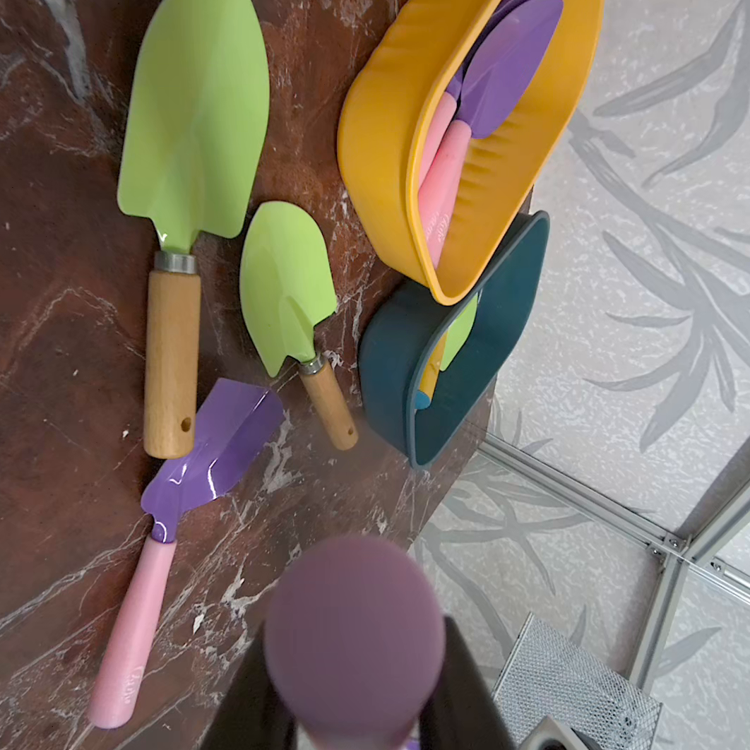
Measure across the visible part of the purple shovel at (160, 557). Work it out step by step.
True size ≈ 18.6 cm
Edge pixels: (92, 690), (249, 385)
Apparent size = sqrt((249 - 92)^2 + (690 - 385)^2) = 343 px
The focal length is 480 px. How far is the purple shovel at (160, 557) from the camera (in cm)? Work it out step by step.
Depth = focal length * true size / apparent size = 480 * 18.6 / 343 = 26.0 cm
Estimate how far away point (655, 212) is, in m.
0.557
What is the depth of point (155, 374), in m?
0.213
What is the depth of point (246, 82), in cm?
21.3
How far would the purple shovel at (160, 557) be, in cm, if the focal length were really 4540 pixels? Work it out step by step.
Depth = focal length * true size / apparent size = 4540 * 18.6 / 343 = 246.2 cm
